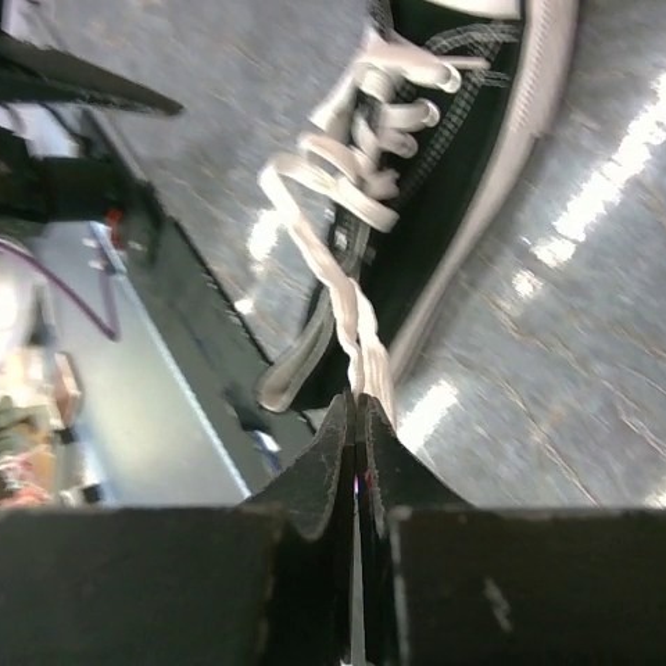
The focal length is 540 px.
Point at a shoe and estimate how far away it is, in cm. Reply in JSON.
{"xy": [433, 118], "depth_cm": 21.7}
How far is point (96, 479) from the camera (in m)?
0.790
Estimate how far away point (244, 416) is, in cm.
43.4
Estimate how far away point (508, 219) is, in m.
0.239
